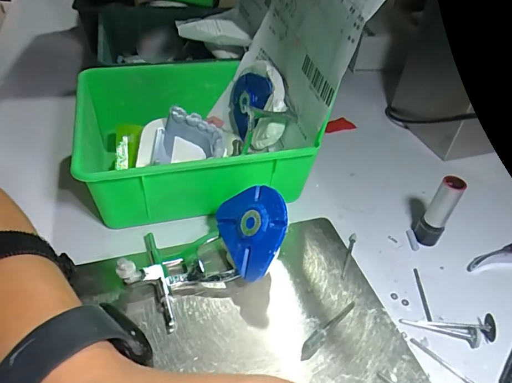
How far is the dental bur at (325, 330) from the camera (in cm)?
24.5
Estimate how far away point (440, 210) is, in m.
0.283
